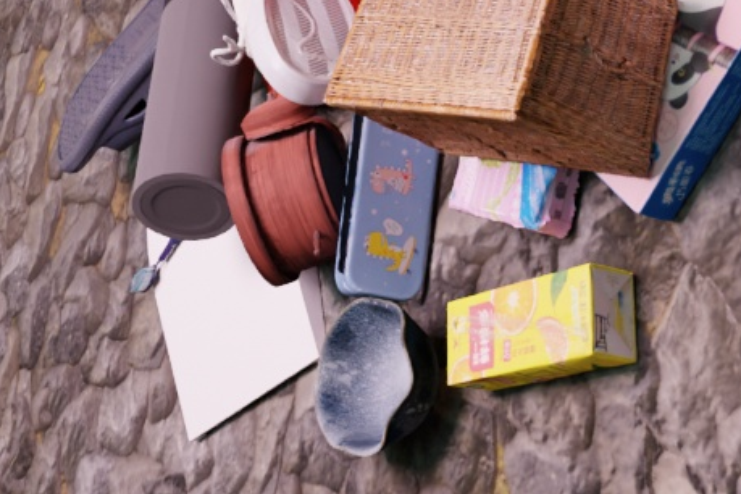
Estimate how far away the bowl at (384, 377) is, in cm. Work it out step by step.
Endpoints: (368, 297), (368, 457)
Actual size ≈ 11.1 cm
Apparent size = 457 − 297 = 160 px
Focal length ≈ 1480 px
Distance = focal length × actual size / apparent size = 1480 × 11.1 / 160 = 102.7 cm
